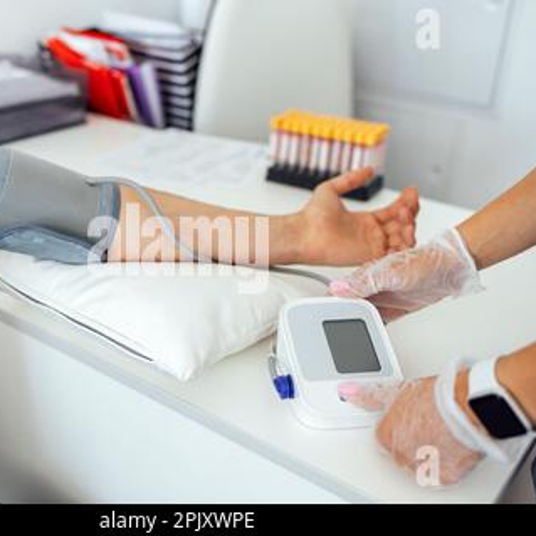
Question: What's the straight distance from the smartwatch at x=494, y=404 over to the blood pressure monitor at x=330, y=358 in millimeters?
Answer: 154

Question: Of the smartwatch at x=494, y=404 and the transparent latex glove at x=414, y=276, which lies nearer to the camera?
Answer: smartwatch

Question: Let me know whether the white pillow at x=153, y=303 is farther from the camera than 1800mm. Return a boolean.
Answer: false

